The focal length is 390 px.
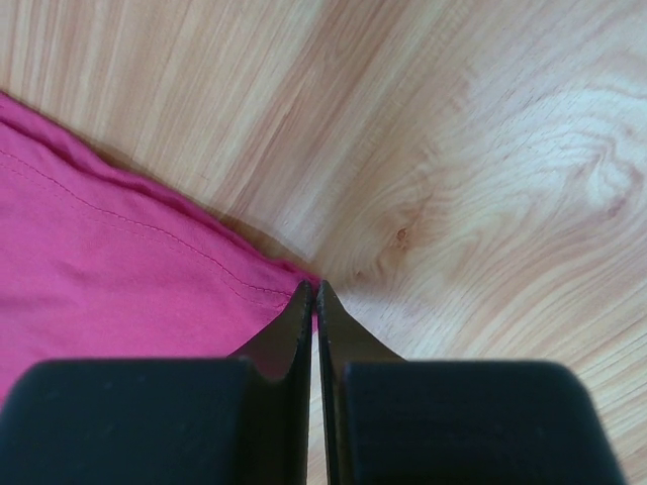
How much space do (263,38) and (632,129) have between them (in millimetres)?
108

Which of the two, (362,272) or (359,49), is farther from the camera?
(362,272)

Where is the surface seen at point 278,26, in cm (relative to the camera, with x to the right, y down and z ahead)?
(-1.2, -6.4, 11.6)

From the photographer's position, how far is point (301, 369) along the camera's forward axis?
0.072m

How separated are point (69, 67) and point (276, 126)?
7.9cm

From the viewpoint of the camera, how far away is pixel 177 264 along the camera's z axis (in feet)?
0.519

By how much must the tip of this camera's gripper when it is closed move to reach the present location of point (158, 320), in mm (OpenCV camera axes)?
(-71, 15, 25)

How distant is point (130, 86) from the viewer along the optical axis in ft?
0.442

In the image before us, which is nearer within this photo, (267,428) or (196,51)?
(267,428)

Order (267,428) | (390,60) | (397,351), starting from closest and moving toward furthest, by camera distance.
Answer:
(267,428) → (390,60) → (397,351)

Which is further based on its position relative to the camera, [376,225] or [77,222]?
[77,222]

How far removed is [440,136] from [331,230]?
0.048m

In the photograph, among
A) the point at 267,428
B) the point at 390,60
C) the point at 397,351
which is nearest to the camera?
the point at 267,428

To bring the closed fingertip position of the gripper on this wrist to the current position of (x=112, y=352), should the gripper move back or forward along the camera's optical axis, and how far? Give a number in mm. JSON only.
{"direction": "forward", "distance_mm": 41}

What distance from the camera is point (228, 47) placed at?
122 millimetres

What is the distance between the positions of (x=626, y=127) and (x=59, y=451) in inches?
5.43

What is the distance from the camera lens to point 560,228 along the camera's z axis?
0.398 ft

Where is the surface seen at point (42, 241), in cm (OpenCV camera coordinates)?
(-12.1, 0.1, 17.0)

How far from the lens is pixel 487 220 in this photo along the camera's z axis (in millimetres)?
126

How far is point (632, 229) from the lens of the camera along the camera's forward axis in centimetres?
11.7

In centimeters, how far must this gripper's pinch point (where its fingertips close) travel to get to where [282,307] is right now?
1.6

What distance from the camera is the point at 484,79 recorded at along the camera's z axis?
110 millimetres

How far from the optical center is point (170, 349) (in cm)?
18.1

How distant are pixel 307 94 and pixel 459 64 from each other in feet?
0.148

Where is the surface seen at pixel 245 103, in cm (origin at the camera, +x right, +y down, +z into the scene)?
(-2.4, -4.5, 12.8)

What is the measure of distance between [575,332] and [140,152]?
169mm

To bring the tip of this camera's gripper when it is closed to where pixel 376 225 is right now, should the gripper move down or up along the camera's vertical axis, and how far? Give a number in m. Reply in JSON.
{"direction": "up", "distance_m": 0.025}
